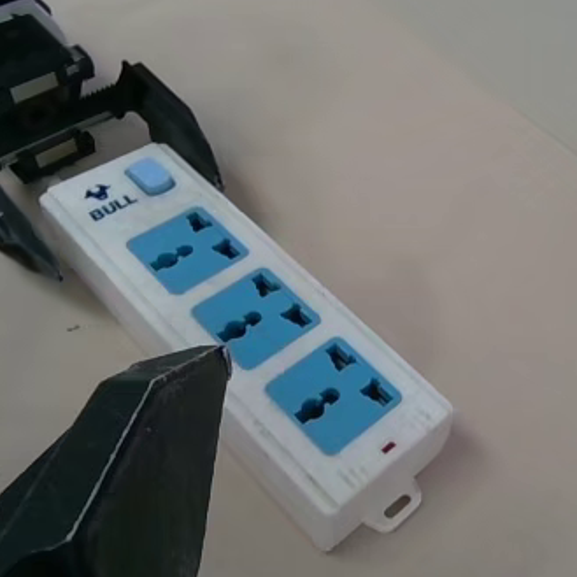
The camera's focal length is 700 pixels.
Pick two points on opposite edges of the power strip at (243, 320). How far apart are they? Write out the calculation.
Physical size ≈ 18.7 cm
Edges: (102, 164), (414, 509)
Size in the image = √((414 - 102)² + (509 - 164)²) = 465 px
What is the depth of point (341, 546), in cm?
23.4
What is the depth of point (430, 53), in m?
0.45
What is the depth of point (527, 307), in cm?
31.9
